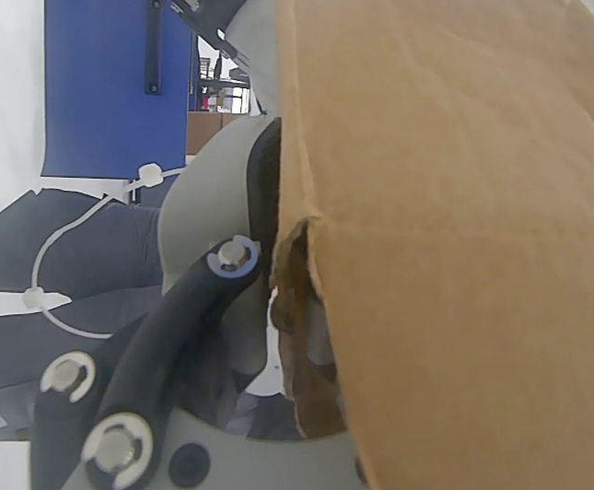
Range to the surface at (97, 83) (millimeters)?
587 millimeters
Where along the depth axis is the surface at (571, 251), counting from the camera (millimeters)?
76 millimeters
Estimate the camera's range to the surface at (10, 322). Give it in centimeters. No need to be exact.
73 centimeters
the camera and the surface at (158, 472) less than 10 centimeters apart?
yes
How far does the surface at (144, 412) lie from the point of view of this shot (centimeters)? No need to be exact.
7 centimeters
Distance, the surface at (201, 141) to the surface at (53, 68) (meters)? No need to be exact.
0.30 meters
